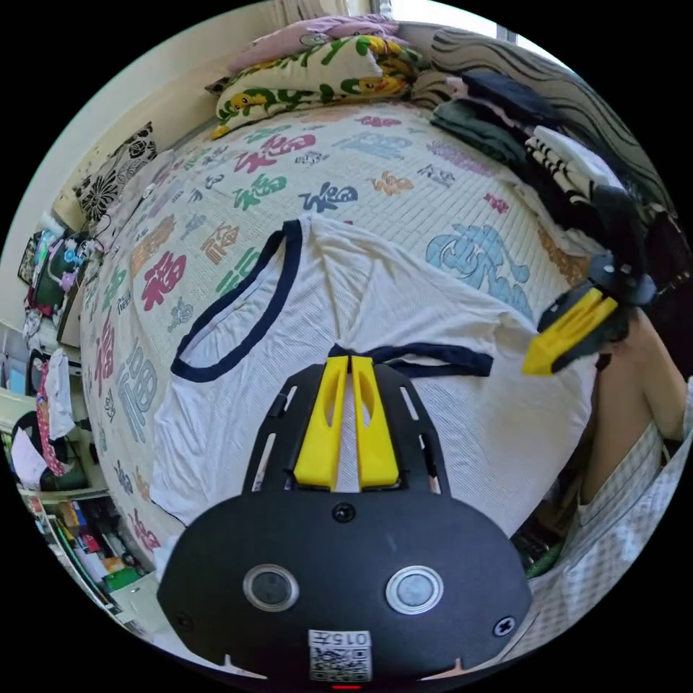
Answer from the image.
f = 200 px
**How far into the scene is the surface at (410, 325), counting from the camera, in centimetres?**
The camera is 29.5cm from the surface at (410, 325).

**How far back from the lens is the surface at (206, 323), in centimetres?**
That's 32.1cm.

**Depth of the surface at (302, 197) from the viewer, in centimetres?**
About 36.7cm from the camera.

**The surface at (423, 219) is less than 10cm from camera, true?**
no

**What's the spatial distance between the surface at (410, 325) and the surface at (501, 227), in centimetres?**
Roughly 34.0cm in a straight line.

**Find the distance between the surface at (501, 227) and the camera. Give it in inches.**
Its depth is about 12.6in.

